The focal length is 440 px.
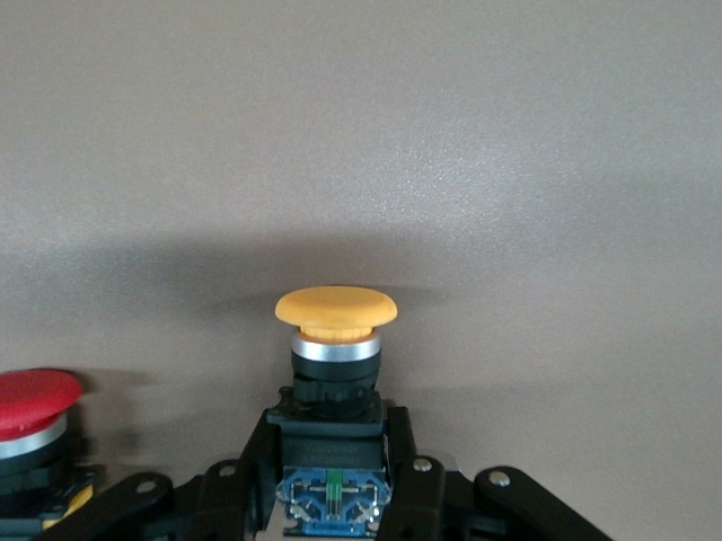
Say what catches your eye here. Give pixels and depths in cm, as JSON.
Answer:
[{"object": "red cap", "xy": [34, 401], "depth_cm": 14.1}, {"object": "yellow button", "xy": [335, 339], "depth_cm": 13.7}]

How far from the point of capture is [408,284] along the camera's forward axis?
0.526 feet

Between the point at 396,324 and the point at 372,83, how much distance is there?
3.40 inches

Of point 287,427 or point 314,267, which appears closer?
point 287,427

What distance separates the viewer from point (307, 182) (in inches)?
6.15

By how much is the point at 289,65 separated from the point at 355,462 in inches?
5.33

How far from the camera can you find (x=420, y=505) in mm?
95

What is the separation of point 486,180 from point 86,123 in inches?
5.67

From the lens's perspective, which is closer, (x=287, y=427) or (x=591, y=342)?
(x=287, y=427)

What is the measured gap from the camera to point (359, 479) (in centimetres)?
13.9

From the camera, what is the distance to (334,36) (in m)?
0.15

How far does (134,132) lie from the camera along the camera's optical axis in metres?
0.15

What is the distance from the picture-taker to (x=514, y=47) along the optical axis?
153 millimetres

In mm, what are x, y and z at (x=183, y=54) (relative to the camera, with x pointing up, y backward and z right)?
(76, -151, -63)

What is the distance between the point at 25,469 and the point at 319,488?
0.10 meters

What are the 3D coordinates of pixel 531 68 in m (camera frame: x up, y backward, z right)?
(0.072, -0.153, 0.060)

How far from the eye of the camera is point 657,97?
0.15 m

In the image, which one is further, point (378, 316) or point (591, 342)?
point (591, 342)
